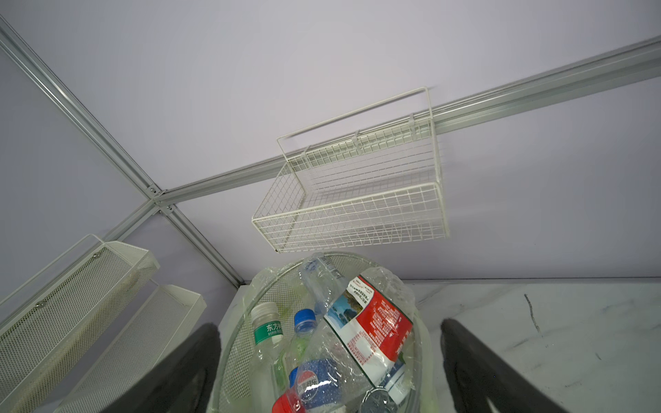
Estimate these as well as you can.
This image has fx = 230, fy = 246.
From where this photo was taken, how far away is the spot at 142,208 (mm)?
646
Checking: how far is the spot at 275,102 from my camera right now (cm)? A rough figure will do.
41
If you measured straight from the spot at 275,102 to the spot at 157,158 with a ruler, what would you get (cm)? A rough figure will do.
39
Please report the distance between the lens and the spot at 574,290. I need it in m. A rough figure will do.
0.44
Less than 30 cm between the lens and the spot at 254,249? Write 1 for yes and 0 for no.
0
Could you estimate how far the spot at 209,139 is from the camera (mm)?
506
